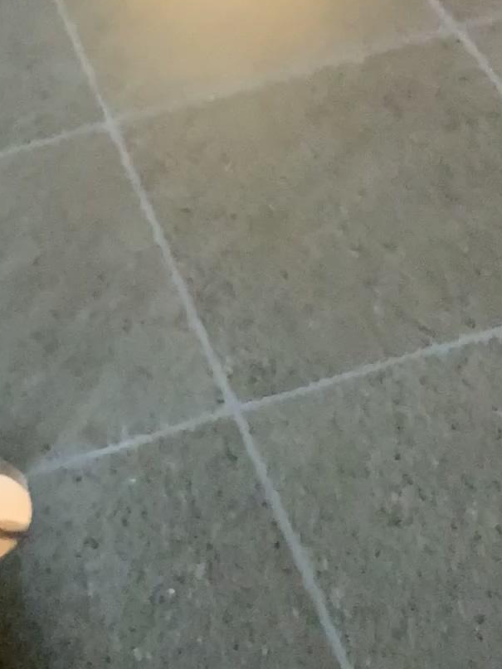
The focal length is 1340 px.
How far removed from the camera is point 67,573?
1.80 meters

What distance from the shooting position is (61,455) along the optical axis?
1921 millimetres

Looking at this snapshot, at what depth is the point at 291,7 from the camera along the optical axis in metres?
2.57

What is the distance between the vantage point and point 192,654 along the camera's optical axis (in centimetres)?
171

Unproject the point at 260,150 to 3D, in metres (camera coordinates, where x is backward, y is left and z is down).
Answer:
(-2.31, -0.02, -0.32)

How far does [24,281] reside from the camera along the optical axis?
2145mm

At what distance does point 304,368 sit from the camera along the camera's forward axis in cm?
200

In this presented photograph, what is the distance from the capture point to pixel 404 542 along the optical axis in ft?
5.91

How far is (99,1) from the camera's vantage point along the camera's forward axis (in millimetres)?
2616

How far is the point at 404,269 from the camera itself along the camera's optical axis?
2.12 metres
